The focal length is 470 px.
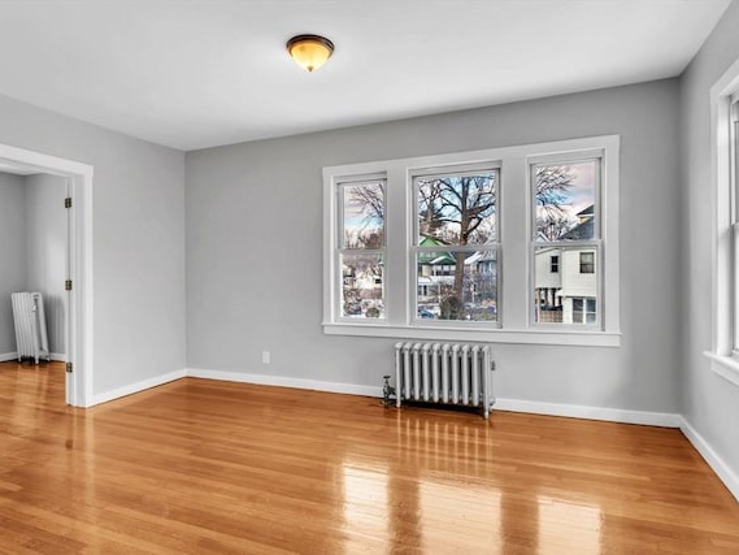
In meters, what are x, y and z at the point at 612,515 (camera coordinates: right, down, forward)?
(1.22, 1.20, 2.39)

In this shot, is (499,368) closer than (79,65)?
No

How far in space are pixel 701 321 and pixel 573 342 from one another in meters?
0.95

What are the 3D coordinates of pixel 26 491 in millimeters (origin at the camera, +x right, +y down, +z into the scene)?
(-1937, 1210, 2584)

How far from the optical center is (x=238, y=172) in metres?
5.22

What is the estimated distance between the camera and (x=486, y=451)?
323 centimetres

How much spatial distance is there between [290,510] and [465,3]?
287cm

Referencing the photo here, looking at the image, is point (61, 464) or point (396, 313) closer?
point (61, 464)

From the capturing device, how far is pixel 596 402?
12.8 feet

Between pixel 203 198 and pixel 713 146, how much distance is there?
15.6ft

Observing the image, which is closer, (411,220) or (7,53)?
(7,53)

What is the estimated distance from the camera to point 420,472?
2.89 meters

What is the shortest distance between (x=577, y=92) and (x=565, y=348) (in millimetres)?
2127

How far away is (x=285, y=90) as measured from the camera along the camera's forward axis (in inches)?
147

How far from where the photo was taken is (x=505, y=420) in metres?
3.90

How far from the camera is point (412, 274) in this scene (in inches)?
180

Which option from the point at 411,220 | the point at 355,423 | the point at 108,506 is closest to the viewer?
the point at 108,506

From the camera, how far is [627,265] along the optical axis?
3795mm

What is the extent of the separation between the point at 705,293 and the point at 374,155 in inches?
115

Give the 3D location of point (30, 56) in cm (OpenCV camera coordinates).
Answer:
(-226, -147, 305)

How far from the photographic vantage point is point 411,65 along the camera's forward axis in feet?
10.9

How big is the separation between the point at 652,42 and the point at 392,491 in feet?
10.6

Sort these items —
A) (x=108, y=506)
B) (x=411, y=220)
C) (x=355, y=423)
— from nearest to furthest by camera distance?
1. (x=108, y=506)
2. (x=355, y=423)
3. (x=411, y=220)
